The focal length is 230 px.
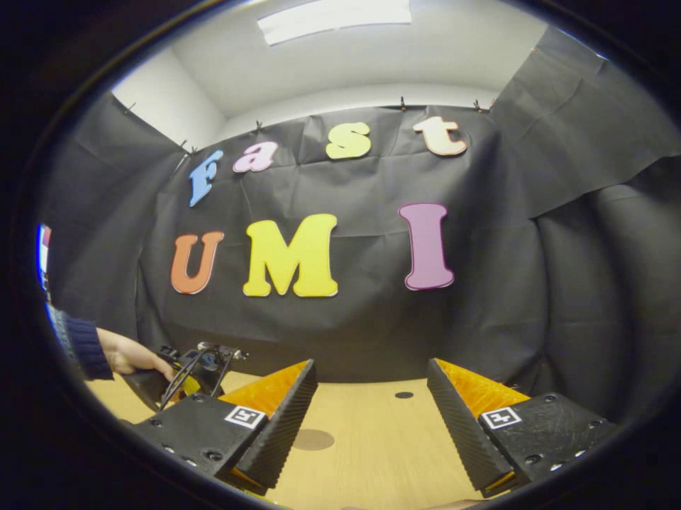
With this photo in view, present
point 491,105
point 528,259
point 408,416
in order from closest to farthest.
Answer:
point 408,416 < point 528,259 < point 491,105

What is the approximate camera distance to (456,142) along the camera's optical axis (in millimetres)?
715

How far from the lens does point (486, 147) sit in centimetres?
64.4

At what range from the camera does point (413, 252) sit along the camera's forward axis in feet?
2.129

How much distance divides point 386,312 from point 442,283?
196 millimetres

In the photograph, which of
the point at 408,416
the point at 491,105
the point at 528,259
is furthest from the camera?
the point at 491,105

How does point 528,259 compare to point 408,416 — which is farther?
point 528,259

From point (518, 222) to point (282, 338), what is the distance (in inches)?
35.33

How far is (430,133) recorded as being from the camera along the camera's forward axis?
777 millimetres

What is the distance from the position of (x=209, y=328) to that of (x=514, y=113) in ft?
5.058

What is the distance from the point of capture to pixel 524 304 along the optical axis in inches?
19.67

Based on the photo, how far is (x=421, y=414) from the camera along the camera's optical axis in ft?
1.288

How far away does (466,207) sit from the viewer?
0.641 meters

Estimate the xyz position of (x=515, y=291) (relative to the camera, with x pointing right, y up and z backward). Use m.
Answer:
(0.522, -0.125, -0.526)

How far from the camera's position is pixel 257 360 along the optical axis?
27.72 inches

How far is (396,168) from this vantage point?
795 mm

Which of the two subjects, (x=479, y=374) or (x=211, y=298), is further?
(x=211, y=298)

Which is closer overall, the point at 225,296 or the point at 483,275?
the point at 483,275

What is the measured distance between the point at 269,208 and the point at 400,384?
2.897 feet

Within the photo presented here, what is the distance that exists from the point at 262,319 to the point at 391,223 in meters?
0.584

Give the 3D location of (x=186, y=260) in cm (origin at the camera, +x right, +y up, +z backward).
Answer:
(-74.7, -2.2, -90.0)

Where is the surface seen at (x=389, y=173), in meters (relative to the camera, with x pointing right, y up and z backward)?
(0.175, 0.357, -0.798)
